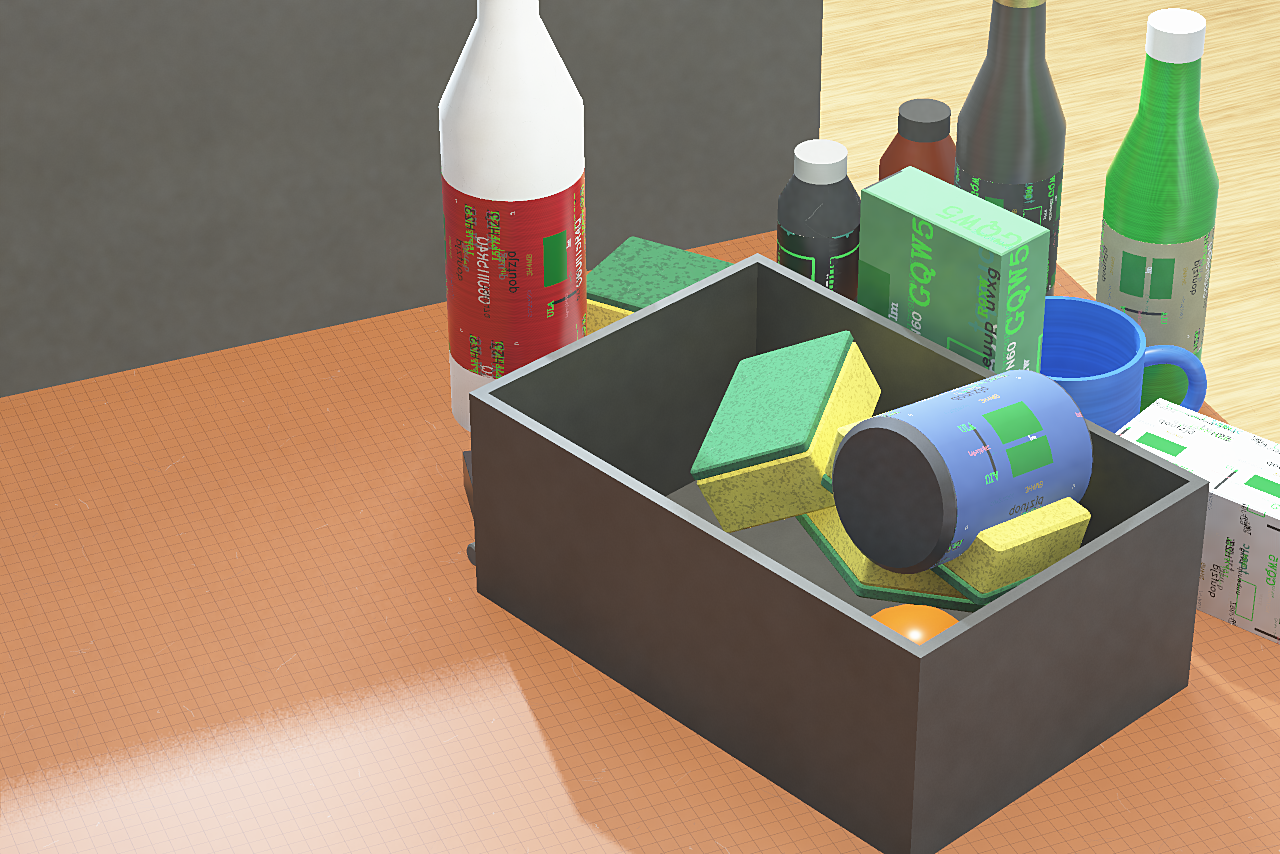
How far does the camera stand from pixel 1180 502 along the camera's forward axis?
4.992ft

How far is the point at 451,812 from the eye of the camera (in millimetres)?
1519

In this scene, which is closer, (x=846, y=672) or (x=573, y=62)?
(x=846, y=672)

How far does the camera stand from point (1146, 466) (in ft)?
5.09

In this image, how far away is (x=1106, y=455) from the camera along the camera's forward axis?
156.9 cm

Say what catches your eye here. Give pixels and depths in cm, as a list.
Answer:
- can [958,468]: 147.0 cm

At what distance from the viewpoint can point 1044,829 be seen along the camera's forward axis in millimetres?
1507

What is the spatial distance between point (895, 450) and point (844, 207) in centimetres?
39.0

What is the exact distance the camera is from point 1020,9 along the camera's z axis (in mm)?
1750

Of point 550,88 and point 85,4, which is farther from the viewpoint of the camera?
point 85,4

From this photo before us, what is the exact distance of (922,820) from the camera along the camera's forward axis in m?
1.47

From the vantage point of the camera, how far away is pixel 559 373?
163.4 centimetres

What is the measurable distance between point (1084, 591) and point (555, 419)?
30.0 centimetres

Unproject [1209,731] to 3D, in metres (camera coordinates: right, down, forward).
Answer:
(0.273, 0.146, 1.567)

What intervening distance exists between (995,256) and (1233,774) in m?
0.28

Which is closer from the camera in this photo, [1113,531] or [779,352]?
[1113,531]

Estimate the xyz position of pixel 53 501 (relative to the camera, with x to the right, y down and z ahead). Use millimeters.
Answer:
(-312, 40, 1739)

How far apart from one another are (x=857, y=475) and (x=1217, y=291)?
176.9cm
